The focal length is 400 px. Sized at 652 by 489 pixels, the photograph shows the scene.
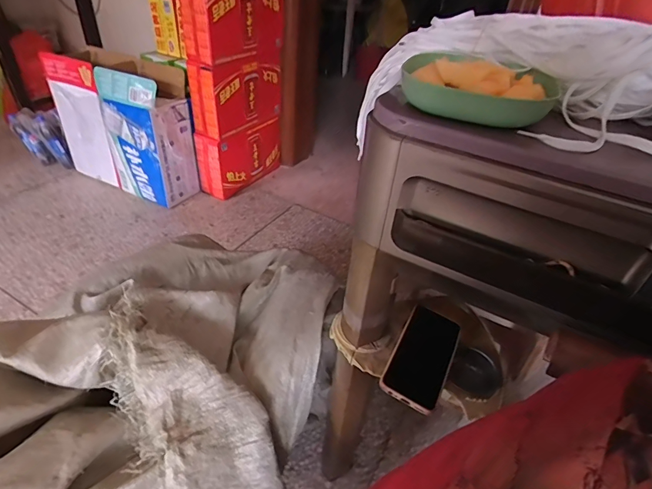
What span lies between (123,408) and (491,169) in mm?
647

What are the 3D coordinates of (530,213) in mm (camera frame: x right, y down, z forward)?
(176, -27, 340)

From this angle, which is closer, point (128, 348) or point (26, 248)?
point (128, 348)

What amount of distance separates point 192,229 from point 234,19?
2.537ft

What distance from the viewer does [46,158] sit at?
1.77m

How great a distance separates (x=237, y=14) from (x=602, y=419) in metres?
1.57

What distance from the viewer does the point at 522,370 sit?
105.4 centimetres

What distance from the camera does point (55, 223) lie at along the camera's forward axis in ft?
4.88

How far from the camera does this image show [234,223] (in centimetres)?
160.7

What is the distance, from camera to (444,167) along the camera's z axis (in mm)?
356

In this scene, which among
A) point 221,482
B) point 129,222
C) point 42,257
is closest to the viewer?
point 221,482

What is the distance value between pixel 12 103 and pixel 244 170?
4.437 feet

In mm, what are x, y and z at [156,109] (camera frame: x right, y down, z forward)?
(-598, -479, 1397)

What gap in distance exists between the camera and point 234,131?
5.294ft

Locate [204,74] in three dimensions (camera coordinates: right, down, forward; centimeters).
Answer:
(-43.2, -60.6, 141.2)

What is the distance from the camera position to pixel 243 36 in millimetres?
1453

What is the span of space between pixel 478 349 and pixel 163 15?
1651 millimetres

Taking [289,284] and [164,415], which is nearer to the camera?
[164,415]

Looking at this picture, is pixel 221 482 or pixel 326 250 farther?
pixel 326 250

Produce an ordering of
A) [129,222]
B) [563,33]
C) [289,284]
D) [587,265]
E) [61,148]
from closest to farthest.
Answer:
[587,265] → [563,33] → [289,284] → [129,222] → [61,148]

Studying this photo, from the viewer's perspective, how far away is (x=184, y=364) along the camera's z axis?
2.141 ft

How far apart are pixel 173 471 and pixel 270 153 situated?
153.2 centimetres

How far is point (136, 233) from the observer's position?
1472 mm
